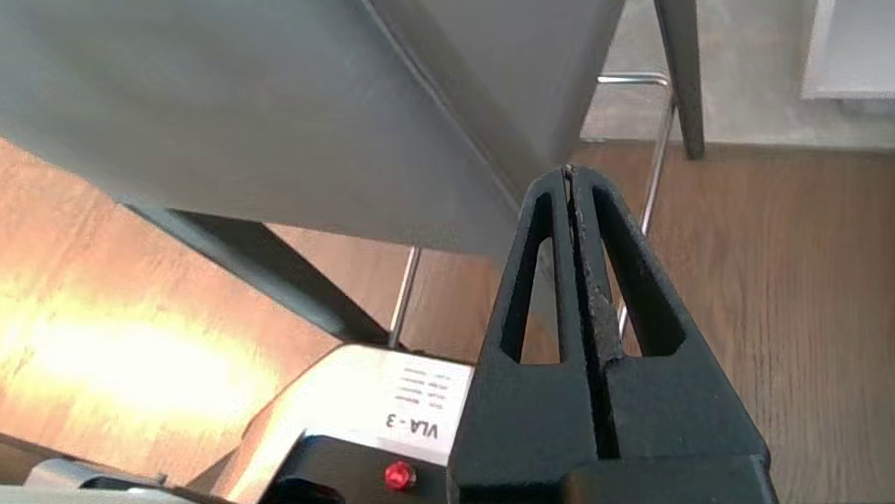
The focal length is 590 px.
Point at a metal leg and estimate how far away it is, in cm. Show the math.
Location: (238, 243)
Endpoints: (250, 285), (279, 238)
Apparent span = √((279 − 250)² + (285 − 238)²) = 55 px
Physical span ≈ 5.0 cm
Distance from the camera = focal length × physical span ÷ apparent span = 590 × 5.0 ÷ 55 = 53.6 cm
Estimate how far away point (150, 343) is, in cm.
109.9
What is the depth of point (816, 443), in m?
0.72
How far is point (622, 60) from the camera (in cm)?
108.1
